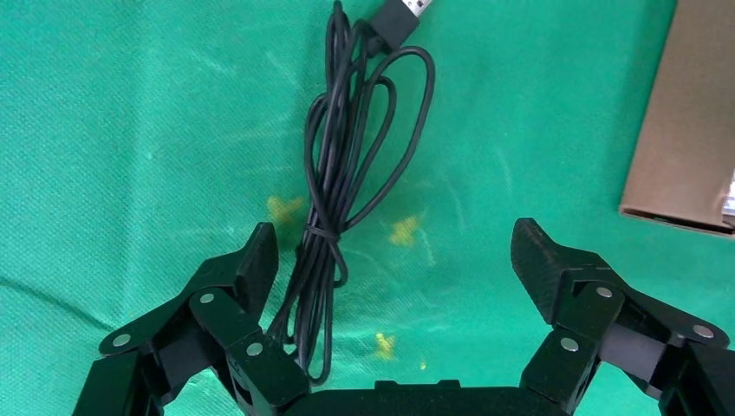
Where along the depth axis is point (87, 169), counting from the camera? No need to be exact.

5 inches

Does point (543, 243) lie farther from the camera than point (280, 211)?

nope

For my depth test, please say which of point (197, 180) and point (551, 159) is the farther object.

point (551, 159)

How much distance separates the camera from point (324, 147)? No need to be exact.

6 inches

